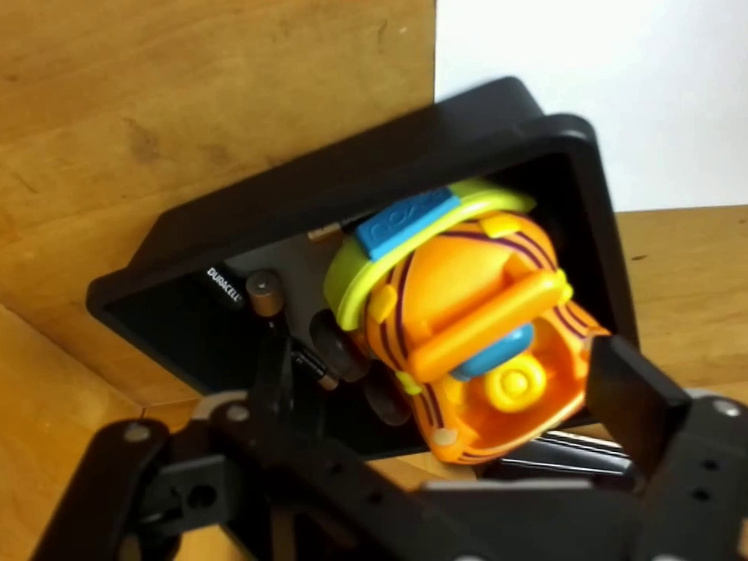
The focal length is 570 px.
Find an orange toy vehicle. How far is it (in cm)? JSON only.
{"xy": [448, 291], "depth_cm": 16.2}
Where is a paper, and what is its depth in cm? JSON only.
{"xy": [694, 76], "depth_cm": 17.8}
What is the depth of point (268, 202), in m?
0.18
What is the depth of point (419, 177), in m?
0.15
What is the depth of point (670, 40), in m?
0.17
